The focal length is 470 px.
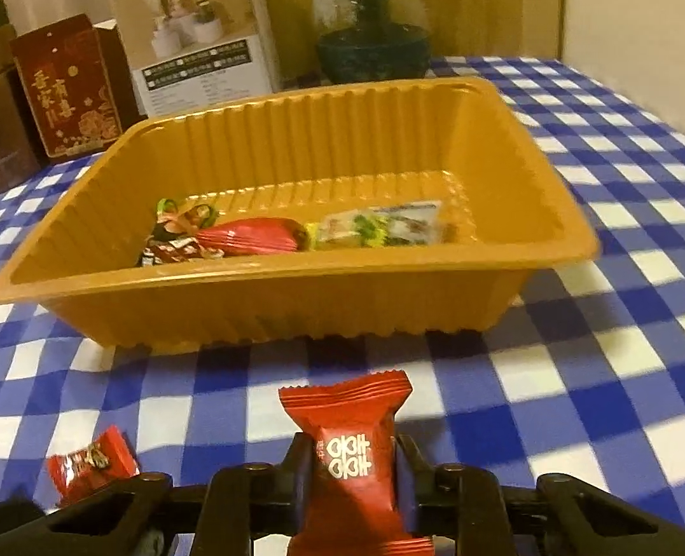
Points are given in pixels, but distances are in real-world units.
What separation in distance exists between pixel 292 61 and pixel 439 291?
0.482m

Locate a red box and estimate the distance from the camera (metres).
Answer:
(64,89), 0.440 metres

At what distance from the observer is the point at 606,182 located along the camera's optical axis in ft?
1.043

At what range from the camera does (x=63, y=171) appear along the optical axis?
47.6 centimetres

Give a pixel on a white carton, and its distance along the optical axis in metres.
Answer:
(201, 32), 0.405 metres

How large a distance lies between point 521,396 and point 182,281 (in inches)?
5.74

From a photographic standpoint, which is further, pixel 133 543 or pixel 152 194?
pixel 152 194

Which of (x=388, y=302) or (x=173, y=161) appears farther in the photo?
(x=173, y=161)

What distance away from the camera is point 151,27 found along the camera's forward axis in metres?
0.393

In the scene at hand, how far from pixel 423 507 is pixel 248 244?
0.168 metres

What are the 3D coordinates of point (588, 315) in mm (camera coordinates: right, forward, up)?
(125, 218, -17)

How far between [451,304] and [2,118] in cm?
54.5

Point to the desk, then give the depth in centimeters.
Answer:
(671,286), 22.6 centimeters

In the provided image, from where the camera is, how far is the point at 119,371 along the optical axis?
0.230 m

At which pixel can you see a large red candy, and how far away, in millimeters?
[353, 464], 123 millimeters

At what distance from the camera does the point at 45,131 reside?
1.533 ft

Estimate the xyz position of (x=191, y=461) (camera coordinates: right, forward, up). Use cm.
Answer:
(-6.4, 18.2, -7.5)

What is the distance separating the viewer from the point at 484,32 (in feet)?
1.863

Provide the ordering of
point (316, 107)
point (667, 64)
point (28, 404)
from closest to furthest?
1. point (28, 404)
2. point (316, 107)
3. point (667, 64)

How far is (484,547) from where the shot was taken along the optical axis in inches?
2.38

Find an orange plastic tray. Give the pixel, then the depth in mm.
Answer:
[290,305], 202 mm

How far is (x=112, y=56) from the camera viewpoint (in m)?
0.446
